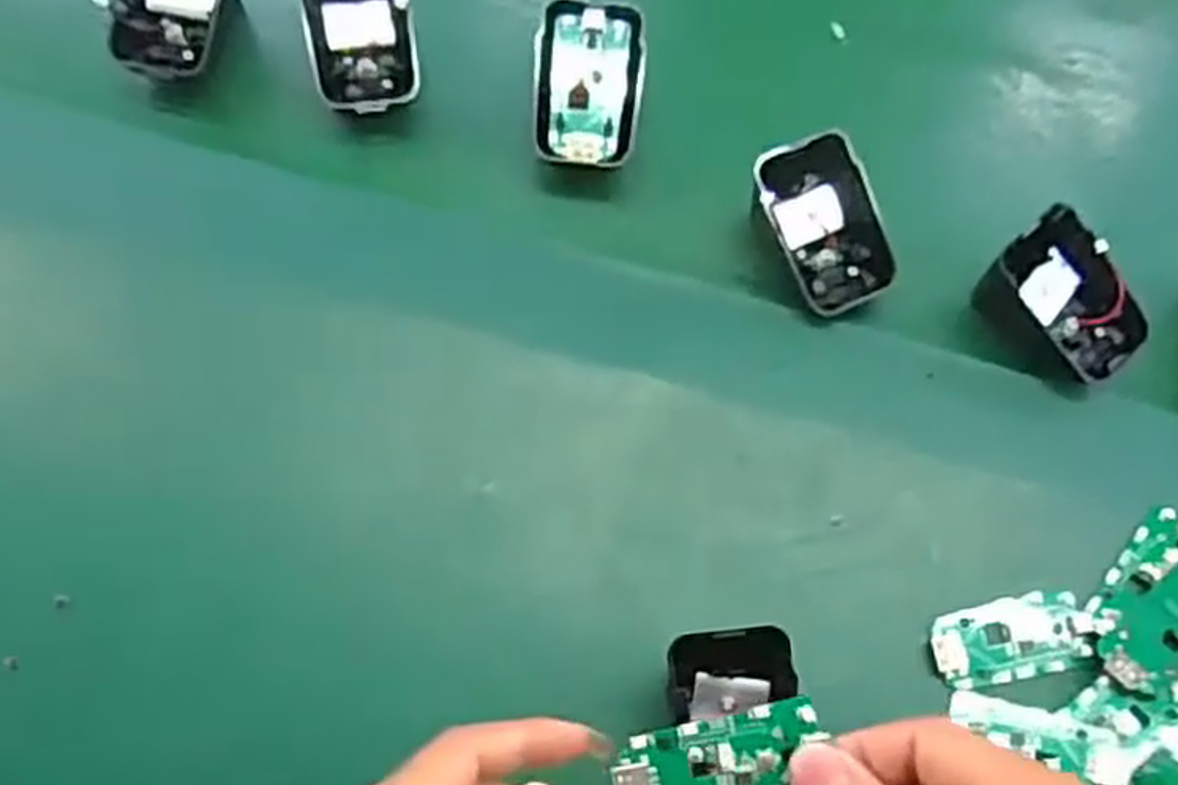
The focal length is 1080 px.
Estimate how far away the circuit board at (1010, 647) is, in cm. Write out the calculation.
Endpoints: (929, 656), (1092, 625)
Physical span ≈ 6.4 cm
Span in pixels = √((1092 − 929)² + (656 − 625)²) = 166 px
Distance from the camera = focal length × physical span / span in pixels = 1080 × 6.4 / 166 = 41.6 cm
